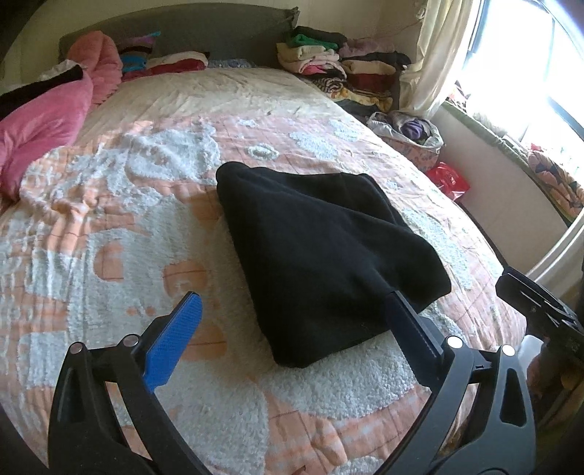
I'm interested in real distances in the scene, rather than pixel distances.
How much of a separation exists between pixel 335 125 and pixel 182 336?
670mm

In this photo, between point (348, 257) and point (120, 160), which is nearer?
point (348, 257)

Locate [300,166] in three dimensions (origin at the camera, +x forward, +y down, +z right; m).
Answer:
(0.394, -0.120, 0.017)

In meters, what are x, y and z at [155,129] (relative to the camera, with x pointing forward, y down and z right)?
(0.418, -0.242, -0.318)

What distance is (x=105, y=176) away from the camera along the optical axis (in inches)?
10.91

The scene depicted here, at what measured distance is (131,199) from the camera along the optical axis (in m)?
0.255

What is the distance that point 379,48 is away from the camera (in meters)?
1.261

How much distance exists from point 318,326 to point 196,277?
5.14 inches

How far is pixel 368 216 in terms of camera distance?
0.759ft

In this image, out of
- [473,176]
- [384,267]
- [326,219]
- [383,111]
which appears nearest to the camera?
[384,267]

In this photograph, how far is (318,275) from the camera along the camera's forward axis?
164 millimetres

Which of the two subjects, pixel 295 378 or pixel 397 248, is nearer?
pixel 295 378

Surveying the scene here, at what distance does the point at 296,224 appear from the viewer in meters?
0.203

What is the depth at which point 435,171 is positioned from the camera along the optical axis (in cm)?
128.0

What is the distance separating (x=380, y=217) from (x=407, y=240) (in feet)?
0.176

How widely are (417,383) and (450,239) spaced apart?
0.898ft

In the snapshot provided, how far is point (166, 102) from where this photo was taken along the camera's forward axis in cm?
58.3
